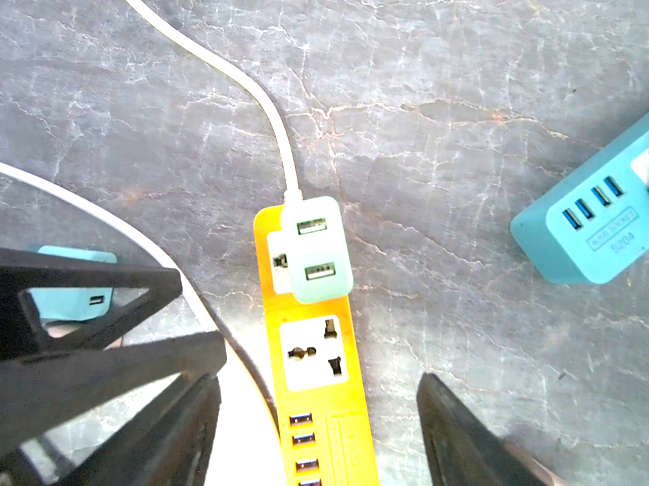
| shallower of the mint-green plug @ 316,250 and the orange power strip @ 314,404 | The mint-green plug. |
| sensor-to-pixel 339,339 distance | 16 centimeters. |
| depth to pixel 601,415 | 18 centimeters. |
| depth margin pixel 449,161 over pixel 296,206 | 8 centimeters. |
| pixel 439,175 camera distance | 20 centimeters. |
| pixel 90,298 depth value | 17 centimeters. |
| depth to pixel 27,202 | 20 centimeters. |
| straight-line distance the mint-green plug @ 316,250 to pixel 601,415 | 21 centimeters. |
